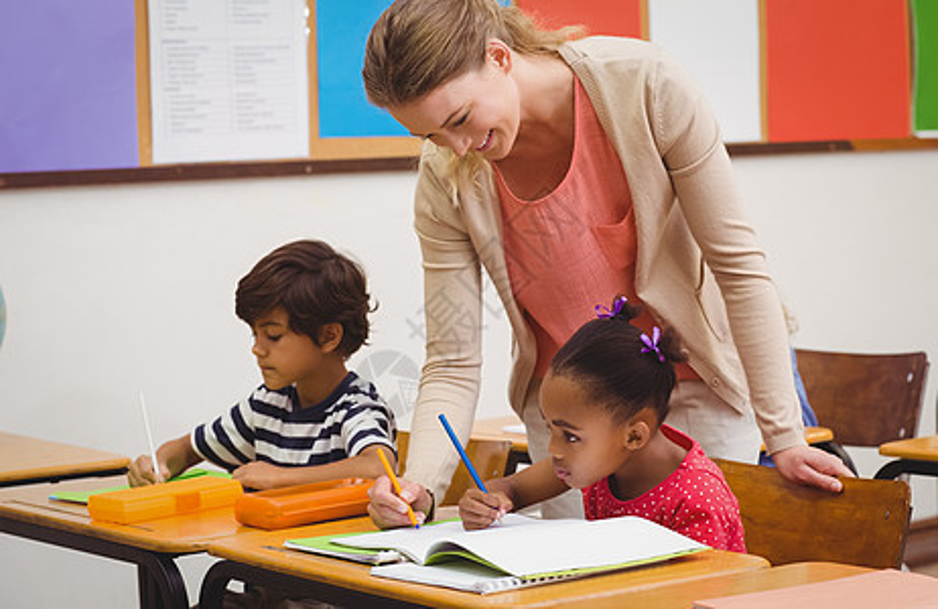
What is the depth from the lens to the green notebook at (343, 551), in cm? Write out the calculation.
Opposite edges: (291, 539), (403, 560)
Actual size parallel to the image plane ≈ 11.8 cm
Apparent size = √((403 - 291)² + (560 - 539)²) = 114 px
Focal length ≈ 2400 px
Depth = focal length × actual size / apparent size = 2400 × 11.8 / 114 = 248.4 cm
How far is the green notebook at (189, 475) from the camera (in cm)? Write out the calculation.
Opposite edges: (55, 500), (224, 472)
Actual size parallel to the image plane ≈ 21.2 cm
Apparent size = √((224 - 55)² + (500 - 472)²) = 171 px
Depth = focal length × actual size / apparent size = 2400 × 21.2 / 171 = 297.5 cm
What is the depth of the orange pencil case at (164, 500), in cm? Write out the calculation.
Opposite edges: (88, 513), (242, 488)
Actual size parallel to the image plane ≈ 18.6 cm
Apparent size = √((242 - 88)² + (513 - 488)²) = 156 px
Depth = focal length × actual size / apparent size = 2400 × 18.6 / 156 = 286.2 cm
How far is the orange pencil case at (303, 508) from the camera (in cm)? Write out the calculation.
Opposite edges: (235, 516), (369, 497)
Actual size parallel to the image plane ≈ 15.4 cm
Apparent size = √((369 - 235)² + (516 - 497)²) = 135 px
Depth = focal length × actual size / apparent size = 2400 × 15.4 / 135 = 273.8 cm
